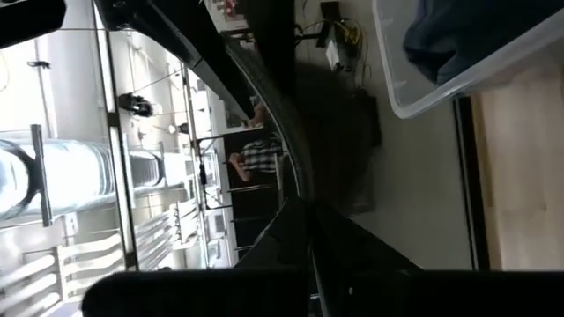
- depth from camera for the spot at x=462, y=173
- Approximately 46.6 centimeters.
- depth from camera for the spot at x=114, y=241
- Approximately 194.2 centimeters.
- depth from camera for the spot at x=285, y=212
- Approximately 9.1 centimeters.
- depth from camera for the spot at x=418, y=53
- Approximately 28.7 centimeters.
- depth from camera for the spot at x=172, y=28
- Approximately 12.0 centimeters.
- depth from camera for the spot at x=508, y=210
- Approximately 38.5 centimeters.
